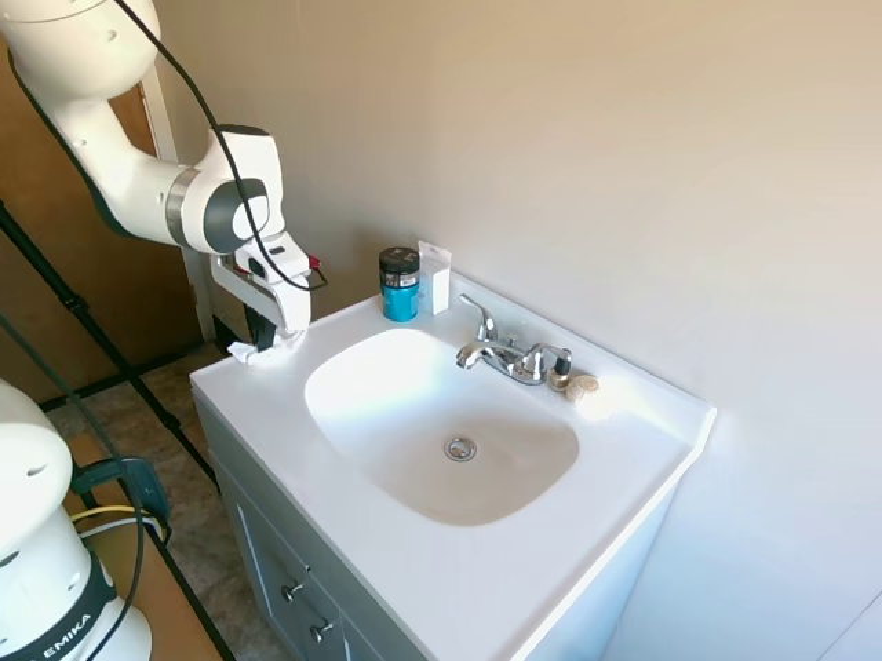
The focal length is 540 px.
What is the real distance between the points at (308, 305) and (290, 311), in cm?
2.9
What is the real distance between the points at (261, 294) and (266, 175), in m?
0.166
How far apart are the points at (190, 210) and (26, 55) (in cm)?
19.6
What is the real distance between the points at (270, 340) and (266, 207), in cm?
24.9
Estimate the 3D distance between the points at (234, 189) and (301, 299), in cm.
17.7
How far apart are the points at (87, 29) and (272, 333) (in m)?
0.492
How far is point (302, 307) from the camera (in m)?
0.738
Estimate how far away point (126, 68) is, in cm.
42.9
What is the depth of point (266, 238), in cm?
71.2
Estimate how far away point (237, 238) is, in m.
0.620
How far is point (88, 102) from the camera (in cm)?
46.0
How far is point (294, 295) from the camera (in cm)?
72.2
